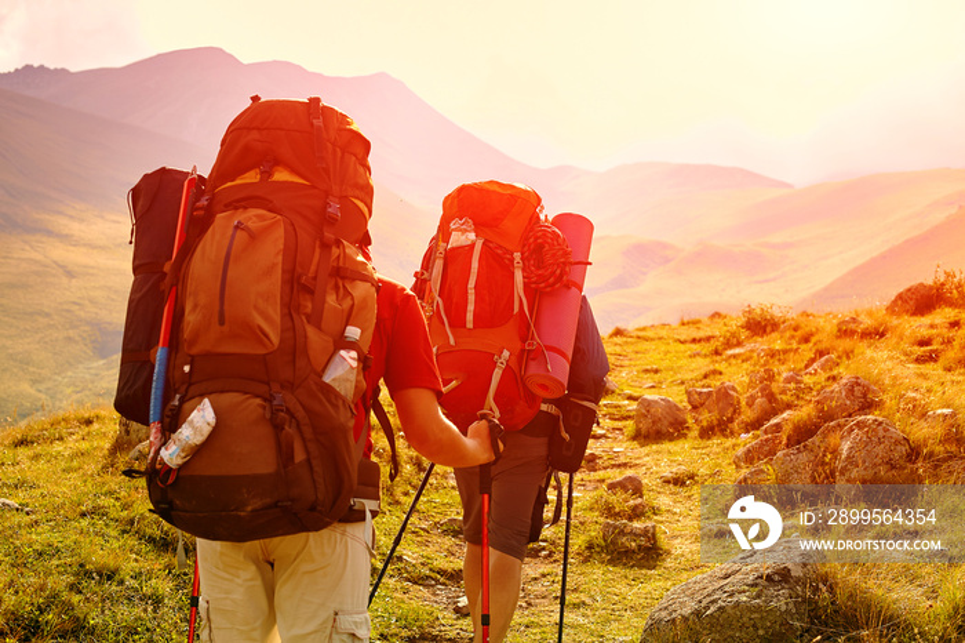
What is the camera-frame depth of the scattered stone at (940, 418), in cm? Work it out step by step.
Edges: (925, 415), (957, 420)
Physical size across the line of sight ~ 33.4 cm
Size in the image = sqrt((957 - 925)**2 + (420 - 415)**2) = 32 px
Focal length ~ 710 px
Distance from the camera = focal length * physical size / size in the image = 710 * 33.4 / 32 = 741.1 cm
